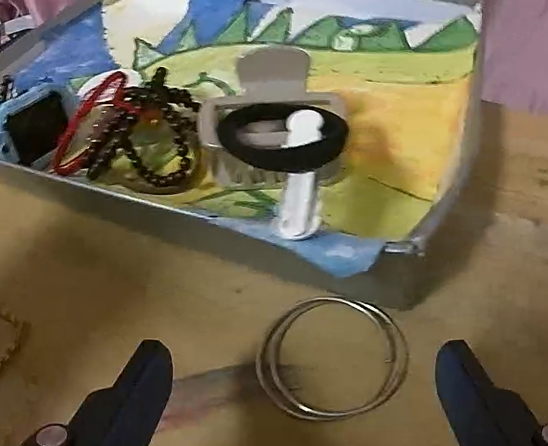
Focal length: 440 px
nearer the camera, the spot at x=441, y=258 or the spot at x=506, y=370 = spot at x=506, y=370
the spot at x=256, y=356 z distance from camera (cm) = 15
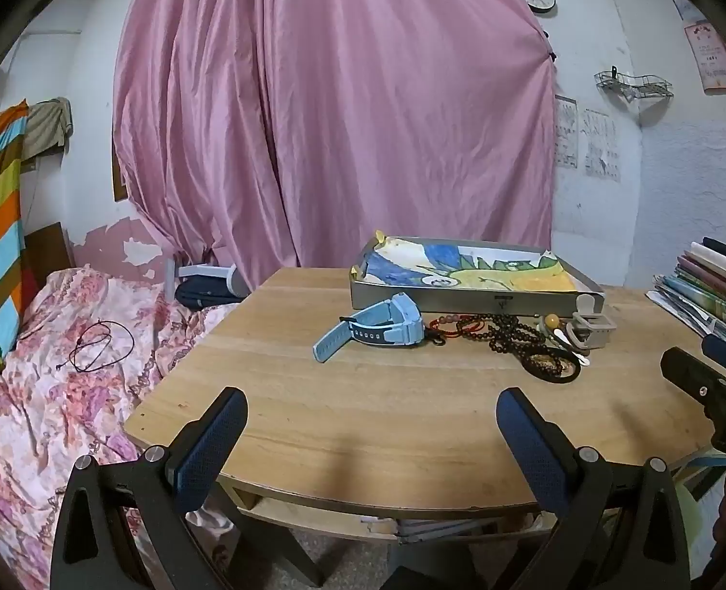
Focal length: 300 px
nearer the camera, the spot at x=589, y=441 or the spot at x=226, y=282 = spot at x=589, y=441
the spot at x=595, y=224 z distance from camera (cm) = 88
